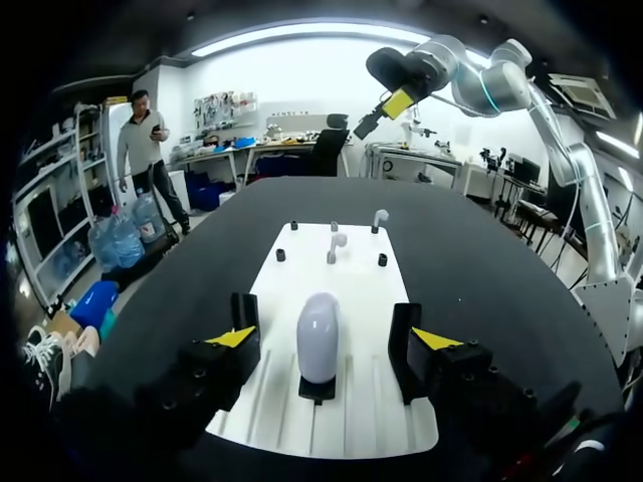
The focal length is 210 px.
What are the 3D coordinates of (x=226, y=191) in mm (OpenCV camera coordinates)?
(-1455, -818, 2467)

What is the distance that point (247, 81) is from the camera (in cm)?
214.2

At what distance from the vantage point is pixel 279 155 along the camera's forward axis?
2.36m

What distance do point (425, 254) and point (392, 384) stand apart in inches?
7.95

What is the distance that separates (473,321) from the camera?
0.18m

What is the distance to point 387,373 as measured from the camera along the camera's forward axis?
13.5cm

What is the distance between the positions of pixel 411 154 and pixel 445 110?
49.18 inches

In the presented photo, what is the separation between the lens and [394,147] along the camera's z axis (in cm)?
219.0

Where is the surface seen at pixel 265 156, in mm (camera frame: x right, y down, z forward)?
(-897, -1233, 2401)

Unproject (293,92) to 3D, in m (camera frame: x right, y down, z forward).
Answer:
(-0.587, -2.224, 2.289)

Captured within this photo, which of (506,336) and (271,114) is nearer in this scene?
(506,336)

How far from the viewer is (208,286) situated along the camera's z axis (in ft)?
0.70

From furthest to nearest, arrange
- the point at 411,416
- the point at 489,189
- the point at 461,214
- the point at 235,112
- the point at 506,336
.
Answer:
the point at 489,189, the point at 235,112, the point at 461,214, the point at 506,336, the point at 411,416

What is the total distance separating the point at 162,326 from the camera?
0.511 ft

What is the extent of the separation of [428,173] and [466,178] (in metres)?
0.59

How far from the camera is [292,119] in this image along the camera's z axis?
248.9cm

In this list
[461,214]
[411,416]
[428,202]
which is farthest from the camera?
[428,202]

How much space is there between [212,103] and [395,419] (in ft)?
12.45

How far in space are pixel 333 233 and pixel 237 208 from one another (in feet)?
0.81

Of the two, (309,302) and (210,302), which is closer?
(309,302)

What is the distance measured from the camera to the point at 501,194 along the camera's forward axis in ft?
6.99

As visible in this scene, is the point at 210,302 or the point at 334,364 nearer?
the point at 334,364

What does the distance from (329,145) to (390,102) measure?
1.82 metres
